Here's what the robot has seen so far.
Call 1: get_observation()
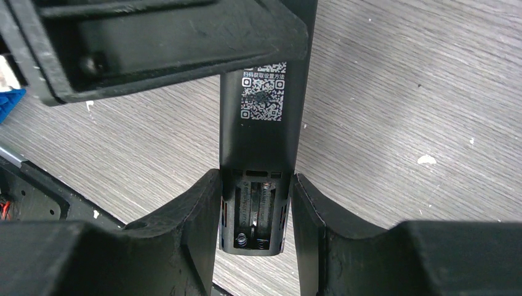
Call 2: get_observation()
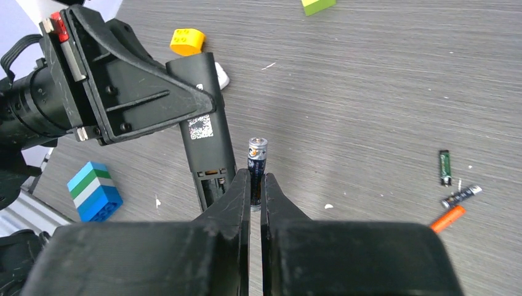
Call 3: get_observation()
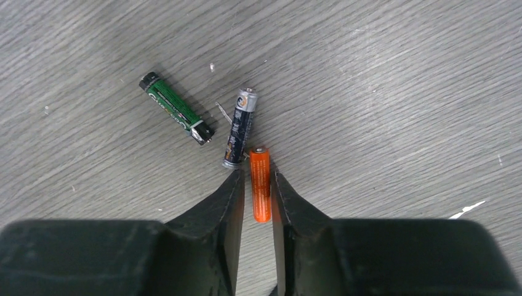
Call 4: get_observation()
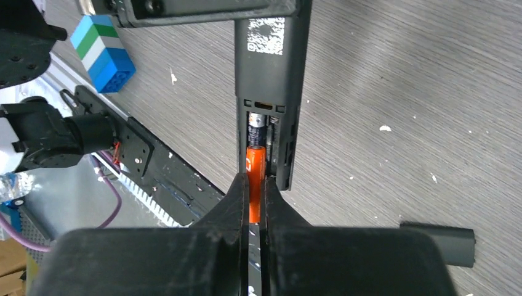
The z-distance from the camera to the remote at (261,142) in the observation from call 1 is five inches.
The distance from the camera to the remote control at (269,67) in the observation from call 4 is five inches.
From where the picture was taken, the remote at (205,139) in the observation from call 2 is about eight inches away.
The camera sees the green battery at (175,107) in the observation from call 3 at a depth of five inches.
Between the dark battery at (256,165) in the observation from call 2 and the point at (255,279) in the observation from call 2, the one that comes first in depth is the dark battery at (256,165) in the observation from call 2.
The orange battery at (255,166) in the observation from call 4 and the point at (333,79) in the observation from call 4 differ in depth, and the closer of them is the orange battery at (255,166) in the observation from call 4.
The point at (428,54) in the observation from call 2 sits fourteen inches from the camera.
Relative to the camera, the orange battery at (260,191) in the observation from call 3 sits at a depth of six inches.
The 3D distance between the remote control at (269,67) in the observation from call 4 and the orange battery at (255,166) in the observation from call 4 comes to two inches.
